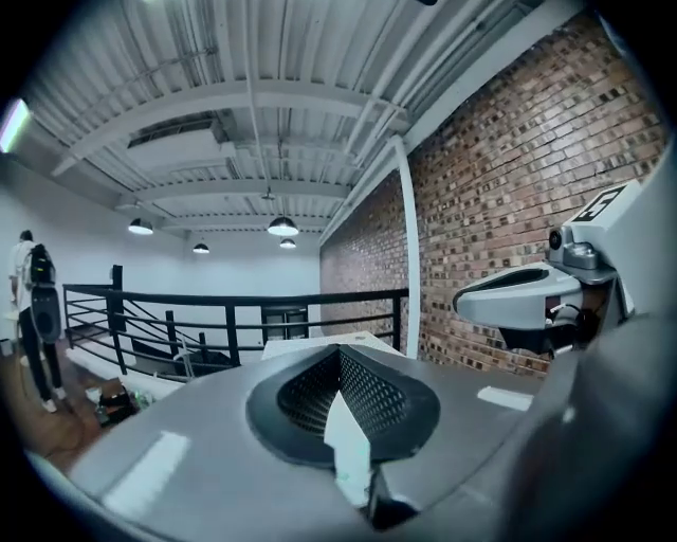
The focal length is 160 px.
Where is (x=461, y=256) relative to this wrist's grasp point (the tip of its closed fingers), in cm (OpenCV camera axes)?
(87.1, -13.9, 87.1)

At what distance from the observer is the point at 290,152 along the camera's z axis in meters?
2.10

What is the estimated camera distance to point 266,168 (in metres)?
2.42

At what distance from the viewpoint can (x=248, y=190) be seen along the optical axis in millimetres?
2583

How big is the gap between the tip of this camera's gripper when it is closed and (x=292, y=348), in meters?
0.77

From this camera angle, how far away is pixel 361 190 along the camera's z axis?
254.0cm

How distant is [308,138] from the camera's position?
5.958 ft

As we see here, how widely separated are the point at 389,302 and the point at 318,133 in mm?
2416

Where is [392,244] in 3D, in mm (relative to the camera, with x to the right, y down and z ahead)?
(636, -290, 1814)

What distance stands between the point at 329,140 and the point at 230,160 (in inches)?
64.72

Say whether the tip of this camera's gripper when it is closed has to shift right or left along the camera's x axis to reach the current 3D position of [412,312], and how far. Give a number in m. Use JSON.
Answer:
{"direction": "right", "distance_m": 0.613}

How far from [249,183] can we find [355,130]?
7.392ft

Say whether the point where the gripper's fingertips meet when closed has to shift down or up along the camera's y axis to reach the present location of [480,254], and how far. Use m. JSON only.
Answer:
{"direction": "up", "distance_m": 0.144}

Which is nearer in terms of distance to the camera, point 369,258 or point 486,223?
point 486,223

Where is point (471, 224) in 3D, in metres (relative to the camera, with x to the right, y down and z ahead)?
(0.903, -0.298, 0.890)

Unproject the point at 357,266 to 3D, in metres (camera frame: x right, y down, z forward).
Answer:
(0.329, -0.043, 2.886)

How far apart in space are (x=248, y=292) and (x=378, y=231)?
5.15 metres

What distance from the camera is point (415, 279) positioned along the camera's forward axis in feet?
4.12

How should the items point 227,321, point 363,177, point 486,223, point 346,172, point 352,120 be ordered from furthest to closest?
1. point 346,172
2. point 363,177
3. point 352,120
4. point 227,321
5. point 486,223

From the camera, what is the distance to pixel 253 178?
2625mm

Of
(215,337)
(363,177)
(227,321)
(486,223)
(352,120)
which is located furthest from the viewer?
(215,337)

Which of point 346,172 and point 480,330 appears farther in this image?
point 346,172

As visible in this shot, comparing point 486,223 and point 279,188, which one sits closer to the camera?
point 486,223

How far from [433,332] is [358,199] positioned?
2.43 meters

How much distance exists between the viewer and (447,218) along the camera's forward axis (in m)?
1.08

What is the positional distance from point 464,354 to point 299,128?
2.90 m

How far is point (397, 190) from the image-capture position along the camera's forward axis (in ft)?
5.52
